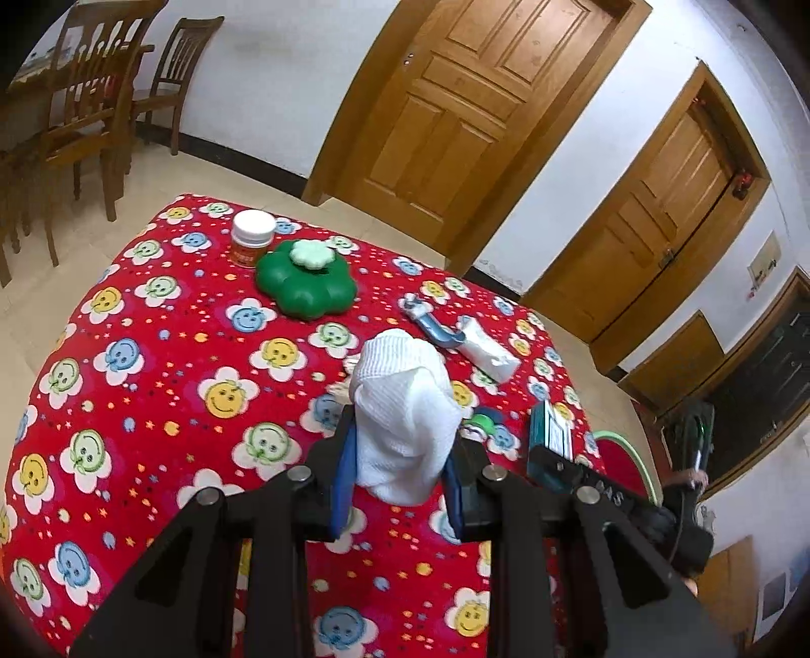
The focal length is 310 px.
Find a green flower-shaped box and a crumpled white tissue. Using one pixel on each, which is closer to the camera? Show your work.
Green flower-shaped box: pixel (306, 284), depth ~ 25.0 cm
Crumpled white tissue: pixel (402, 405), depth ~ 9.8 cm
Comparison: 9.8 < 25.0
Closer: crumpled white tissue
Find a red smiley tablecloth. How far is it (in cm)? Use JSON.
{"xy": [152, 365], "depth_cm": 15.9}
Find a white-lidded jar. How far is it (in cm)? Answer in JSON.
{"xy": [251, 244], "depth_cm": 24.5}
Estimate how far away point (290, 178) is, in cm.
144.5
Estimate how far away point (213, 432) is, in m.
0.157
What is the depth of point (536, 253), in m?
1.489
